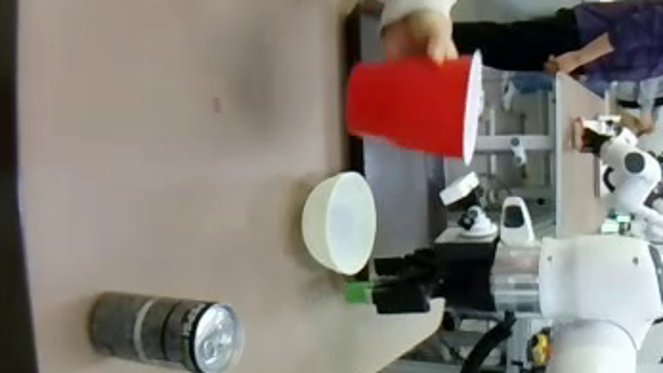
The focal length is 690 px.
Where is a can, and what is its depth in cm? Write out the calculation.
Position in the image: (195, 335)
Edge pixels: (160, 366), (172, 298)
Apparent size = √((172 - 160)² + (366 - 298)²) = 69 px
Physical size ≈ 5.3 cm
Depth = focal length · physical size / apparent size = 690 · 5.3 / 69 = 53.0 cm
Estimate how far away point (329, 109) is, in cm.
93.0
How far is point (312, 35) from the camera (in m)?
0.87
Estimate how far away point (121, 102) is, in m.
0.58
